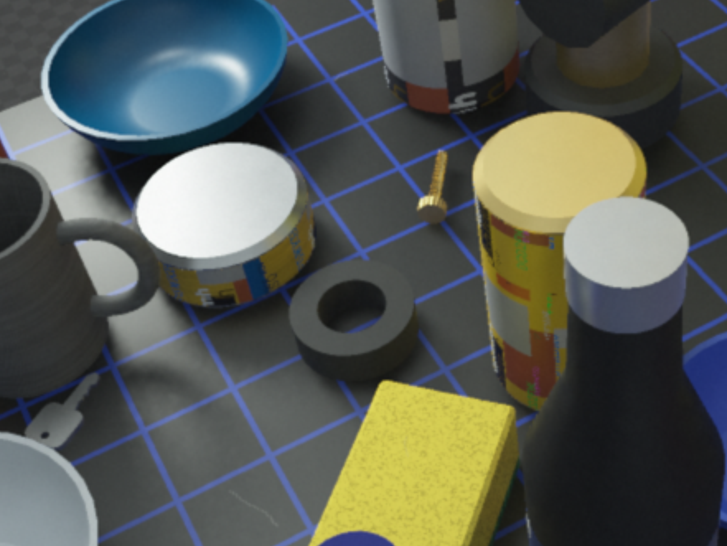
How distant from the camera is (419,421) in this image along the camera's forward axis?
51.5 cm

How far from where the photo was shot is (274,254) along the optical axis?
0.609 metres

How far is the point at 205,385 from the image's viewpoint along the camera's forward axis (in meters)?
0.596

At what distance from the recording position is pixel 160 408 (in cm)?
59.1

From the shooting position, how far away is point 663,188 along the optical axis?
0.638 metres

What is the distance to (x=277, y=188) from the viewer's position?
0.626 metres

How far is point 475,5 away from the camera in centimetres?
64.2

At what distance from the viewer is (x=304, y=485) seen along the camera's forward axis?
55.1 centimetres

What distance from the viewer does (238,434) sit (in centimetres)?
57.4
